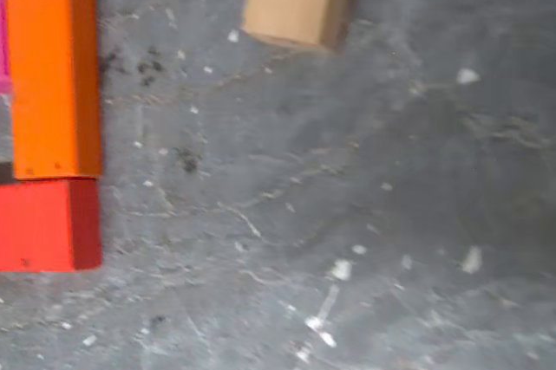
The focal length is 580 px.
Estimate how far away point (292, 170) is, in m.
0.178
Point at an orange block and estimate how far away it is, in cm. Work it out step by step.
Location: (49, 10)
Opposite edges: (11, 81), (98, 76)
Apparent size = √((98 - 11)² + (81 - 76)²) = 87 px
Real size ≈ 3.1 cm
Depth = focal length · real size / apparent size = 580 · 3.1 / 87 = 20.7 cm
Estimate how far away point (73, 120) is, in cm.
19.5
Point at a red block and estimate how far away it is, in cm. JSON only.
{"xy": [25, 227], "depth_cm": 20.7}
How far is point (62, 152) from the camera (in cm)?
19.7
